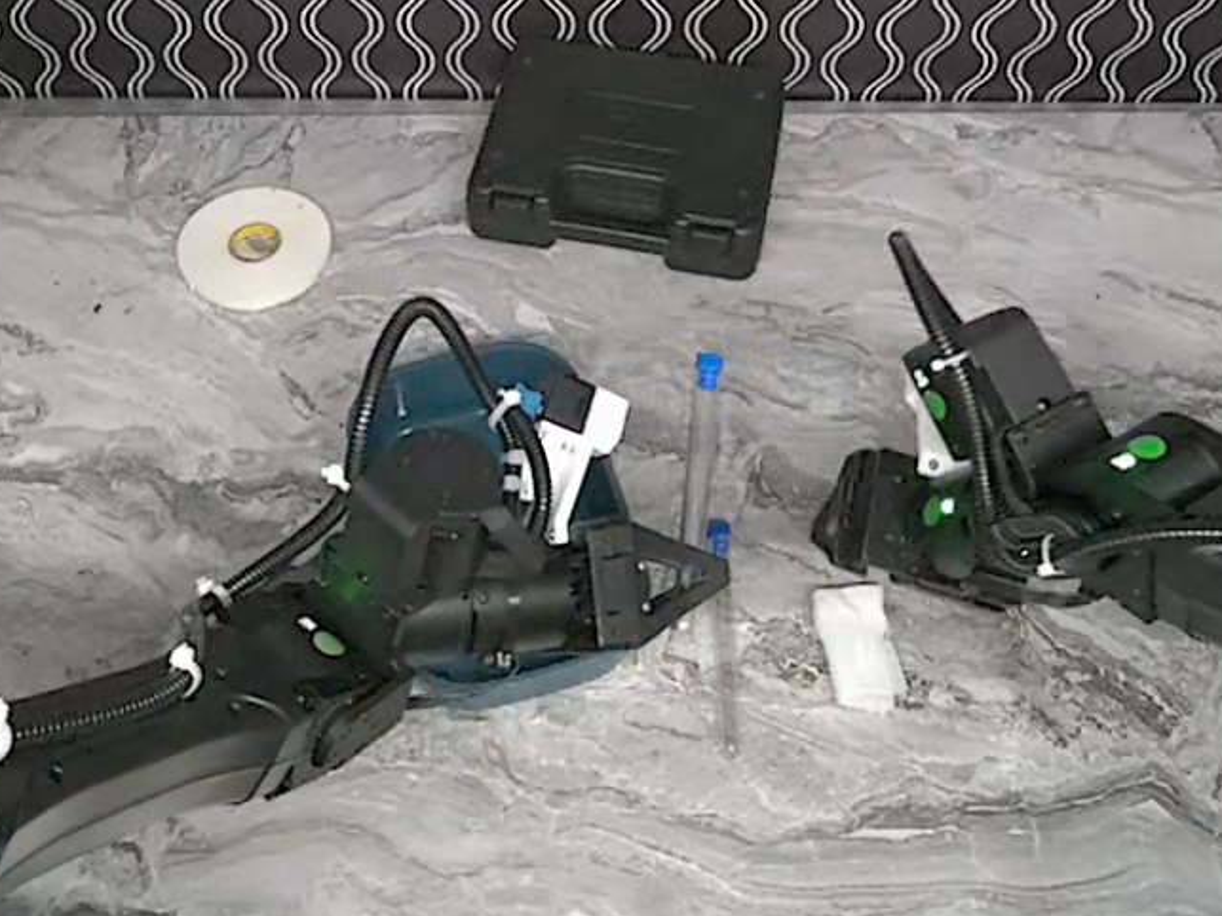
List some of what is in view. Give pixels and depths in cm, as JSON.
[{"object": "black plastic tool case", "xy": [675, 158], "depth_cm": 113.1}, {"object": "white tape roll", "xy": [251, 248], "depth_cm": 113.5}]
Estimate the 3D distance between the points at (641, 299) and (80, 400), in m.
0.429
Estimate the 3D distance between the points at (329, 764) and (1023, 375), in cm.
36.6
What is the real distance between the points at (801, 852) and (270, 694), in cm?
40.1
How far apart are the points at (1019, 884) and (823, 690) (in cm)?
15.5
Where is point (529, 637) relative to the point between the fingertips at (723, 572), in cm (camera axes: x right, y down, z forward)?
-10.6, 1.7, -6.9
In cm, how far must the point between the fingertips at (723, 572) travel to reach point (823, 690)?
17.4
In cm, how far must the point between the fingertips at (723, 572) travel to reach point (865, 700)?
19.1
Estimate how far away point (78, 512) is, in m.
0.990
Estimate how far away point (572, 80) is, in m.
1.212
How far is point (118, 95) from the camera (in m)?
1.270
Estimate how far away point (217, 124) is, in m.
1.221
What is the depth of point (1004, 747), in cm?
88.9
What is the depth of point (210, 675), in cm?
59.0
